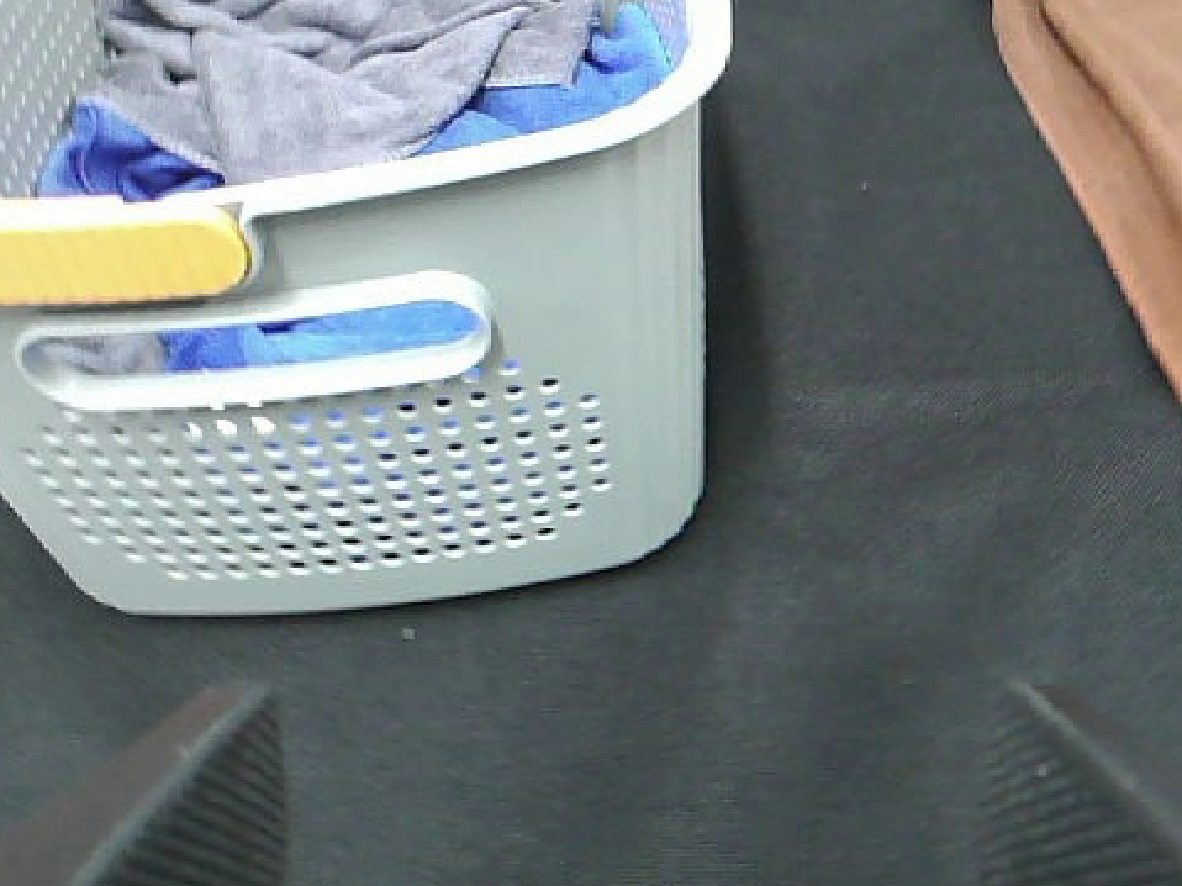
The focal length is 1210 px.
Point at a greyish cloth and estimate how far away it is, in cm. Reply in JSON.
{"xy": [329, 62], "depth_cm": 57.1}
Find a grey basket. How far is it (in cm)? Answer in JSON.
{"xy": [531, 457], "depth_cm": 37.1}
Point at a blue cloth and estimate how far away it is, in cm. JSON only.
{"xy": [104, 154], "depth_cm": 50.1}
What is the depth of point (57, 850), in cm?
8.5
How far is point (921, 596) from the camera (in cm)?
41.6
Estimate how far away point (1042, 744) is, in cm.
10.6
